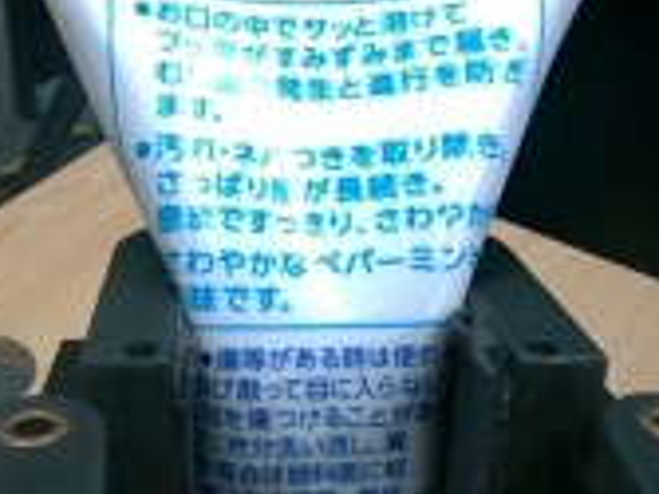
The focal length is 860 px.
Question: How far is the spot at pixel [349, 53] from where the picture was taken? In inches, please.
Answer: Looks like 3in.

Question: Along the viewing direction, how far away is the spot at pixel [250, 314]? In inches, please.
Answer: Estimated at 4in.

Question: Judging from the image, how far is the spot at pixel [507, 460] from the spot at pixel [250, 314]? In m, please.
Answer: It's about 0.03m.

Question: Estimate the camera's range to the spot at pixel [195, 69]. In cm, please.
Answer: Roughly 9cm from the viewpoint.

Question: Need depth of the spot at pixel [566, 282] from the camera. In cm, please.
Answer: Its depth is about 45cm.

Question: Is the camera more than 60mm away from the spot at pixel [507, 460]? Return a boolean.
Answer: true

